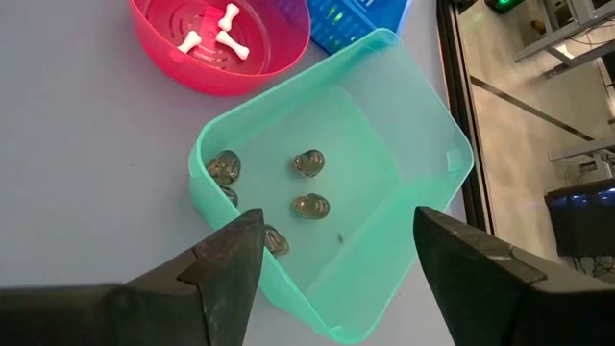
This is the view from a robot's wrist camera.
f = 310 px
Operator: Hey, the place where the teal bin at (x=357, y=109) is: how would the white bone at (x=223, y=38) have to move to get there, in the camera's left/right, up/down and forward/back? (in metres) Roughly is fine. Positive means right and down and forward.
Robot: (0.11, 0.04, 0.06)
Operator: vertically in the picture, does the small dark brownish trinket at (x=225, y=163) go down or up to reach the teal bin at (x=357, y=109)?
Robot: up
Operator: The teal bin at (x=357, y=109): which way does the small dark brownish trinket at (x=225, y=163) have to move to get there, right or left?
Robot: right
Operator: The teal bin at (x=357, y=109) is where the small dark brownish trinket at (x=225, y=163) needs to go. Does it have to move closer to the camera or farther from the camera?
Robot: farther
